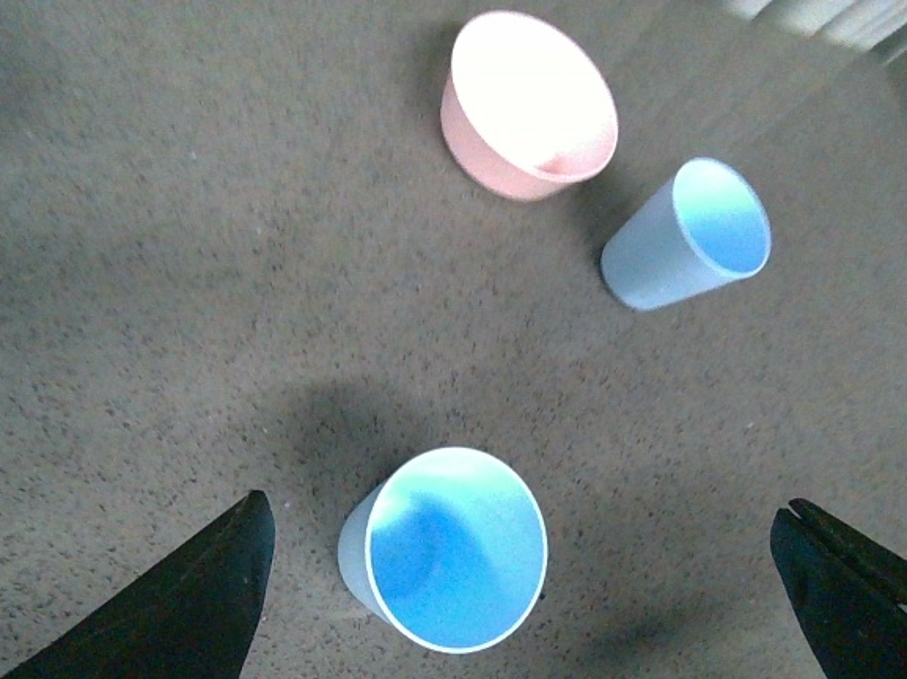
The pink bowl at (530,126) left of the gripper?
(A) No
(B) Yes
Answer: (A) No
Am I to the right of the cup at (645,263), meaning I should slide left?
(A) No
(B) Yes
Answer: (A) No
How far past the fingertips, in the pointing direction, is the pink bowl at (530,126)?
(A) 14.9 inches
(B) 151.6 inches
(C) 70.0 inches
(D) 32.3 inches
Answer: (A) 14.9 inches
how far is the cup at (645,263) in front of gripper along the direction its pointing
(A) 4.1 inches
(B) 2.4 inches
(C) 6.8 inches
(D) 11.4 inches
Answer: (D) 11.4 inches
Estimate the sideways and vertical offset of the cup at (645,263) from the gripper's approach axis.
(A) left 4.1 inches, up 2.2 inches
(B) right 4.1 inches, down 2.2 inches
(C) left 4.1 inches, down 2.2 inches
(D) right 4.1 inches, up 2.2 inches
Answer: (B) right 4.1 inches, down 2.2 inches
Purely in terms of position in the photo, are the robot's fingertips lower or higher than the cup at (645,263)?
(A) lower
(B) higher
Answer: (A) lower
